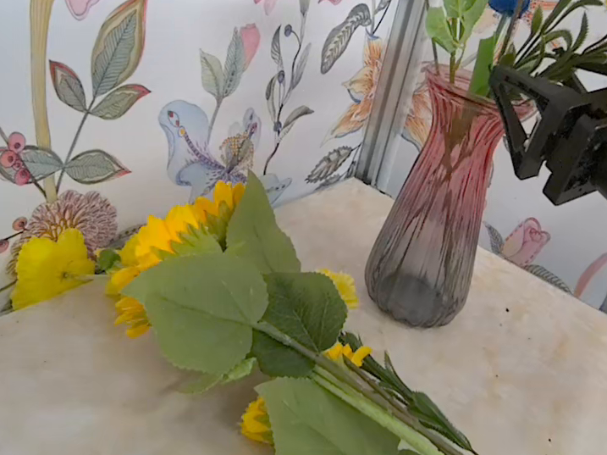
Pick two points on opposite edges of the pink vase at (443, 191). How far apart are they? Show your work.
Real size: about 20.8 cm
Edges: (404, 323), (472, 96)
Size in pixels = sqrt((472 - 404)^2 + (323 - 96)^2) = 237 px
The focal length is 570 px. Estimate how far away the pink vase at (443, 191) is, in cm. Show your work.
Depth = focal length * real size / size in pixels = 570 * 20.8 / 237 = 50.0 cm
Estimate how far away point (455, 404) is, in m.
0.47
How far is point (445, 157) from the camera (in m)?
0.49
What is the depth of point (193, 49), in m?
0.50
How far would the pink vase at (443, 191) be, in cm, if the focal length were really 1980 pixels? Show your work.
Depth = focal length * real size / size in pixels = 1980 * 20.8 / 237 = 173.8 cm
